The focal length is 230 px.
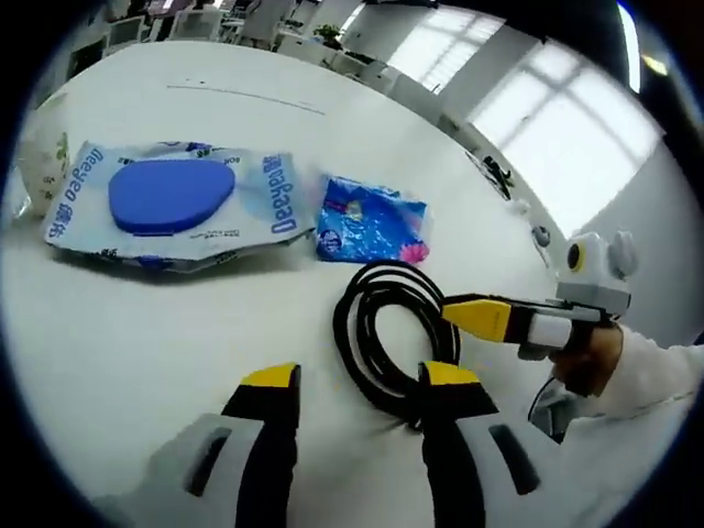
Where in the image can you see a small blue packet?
[369,218]

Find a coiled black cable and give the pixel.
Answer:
(387, 273)

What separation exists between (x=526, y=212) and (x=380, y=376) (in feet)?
4.83

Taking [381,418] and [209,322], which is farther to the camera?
[381,418]

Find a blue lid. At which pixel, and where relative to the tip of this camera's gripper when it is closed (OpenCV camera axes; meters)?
[176,200], offset (-0.120, -0.092, -0.009)

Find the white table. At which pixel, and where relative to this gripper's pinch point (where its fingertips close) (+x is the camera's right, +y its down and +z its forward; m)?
(165, 330), offset (-0.104, -0.013, -0.034)

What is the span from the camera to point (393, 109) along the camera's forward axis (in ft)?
2.31

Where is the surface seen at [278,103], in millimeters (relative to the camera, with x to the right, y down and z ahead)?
(-130, -253, 292)

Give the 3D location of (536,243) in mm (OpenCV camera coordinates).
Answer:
(963, -104, 1003)

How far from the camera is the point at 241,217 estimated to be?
14.0 centimetres

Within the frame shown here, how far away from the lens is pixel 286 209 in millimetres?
144

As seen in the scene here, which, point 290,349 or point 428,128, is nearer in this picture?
point 290,349

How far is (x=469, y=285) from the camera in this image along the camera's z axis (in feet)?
0.93

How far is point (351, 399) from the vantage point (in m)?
0.13

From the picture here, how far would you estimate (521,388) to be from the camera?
0.23 m

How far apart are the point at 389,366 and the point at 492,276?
29.0 centimetres

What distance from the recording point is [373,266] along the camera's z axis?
18.8cm

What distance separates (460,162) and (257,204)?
852 mm

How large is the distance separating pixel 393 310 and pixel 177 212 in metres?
0.18

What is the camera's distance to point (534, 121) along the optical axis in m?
1.54

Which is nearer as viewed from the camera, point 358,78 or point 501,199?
point 501,199
